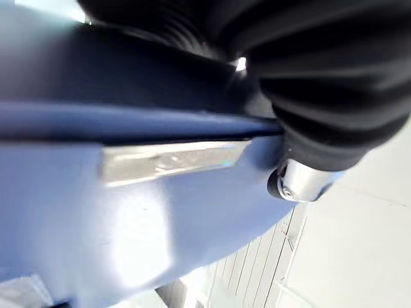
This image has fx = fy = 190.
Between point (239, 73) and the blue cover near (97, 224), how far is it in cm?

8 centimeters

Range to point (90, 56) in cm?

6 centimeters

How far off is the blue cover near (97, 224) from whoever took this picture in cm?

7 centimeters

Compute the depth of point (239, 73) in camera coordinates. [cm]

9 centimeters

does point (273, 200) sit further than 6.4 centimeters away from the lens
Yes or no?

yes

